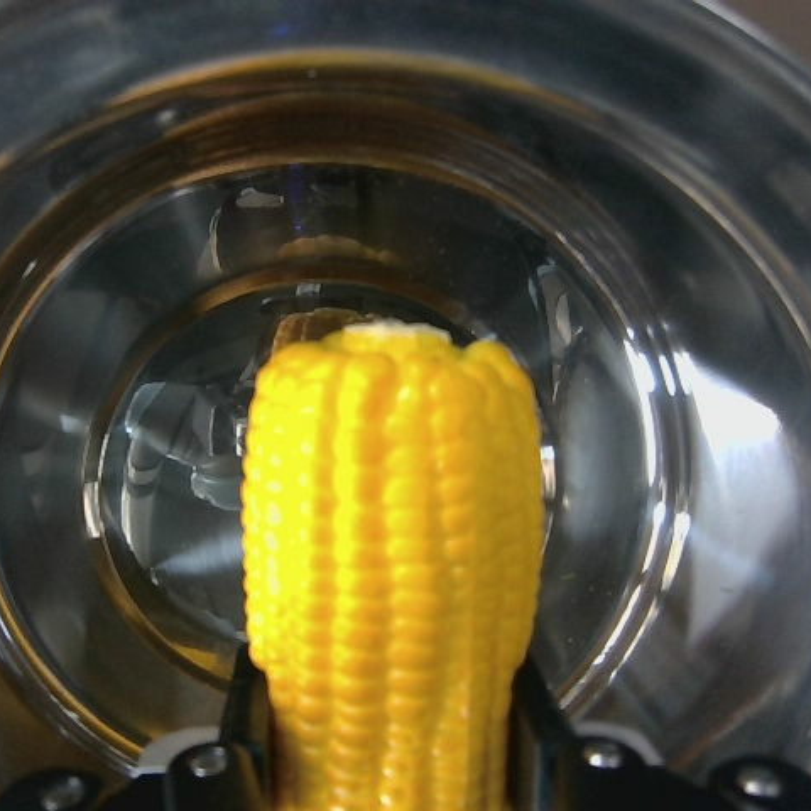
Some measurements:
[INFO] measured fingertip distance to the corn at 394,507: 5.5 cm.
